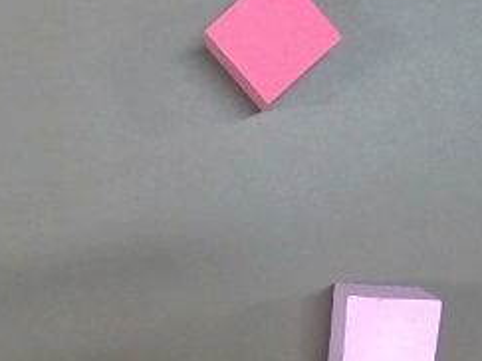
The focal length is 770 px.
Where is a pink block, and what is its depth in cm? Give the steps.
Location: (274, 32)
Edge pixels: (230, 73), (311, 0)
Size in the image = √((311 - 230)² + (73 - 0)²) = 109 px
Physical size ≈ 6.4 cm
Depth = focal length × physical size / size in the image = 770 × 6.4 / 109 = 45.2 cm
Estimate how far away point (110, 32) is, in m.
0.522
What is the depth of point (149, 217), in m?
0.538
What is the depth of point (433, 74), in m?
0.520
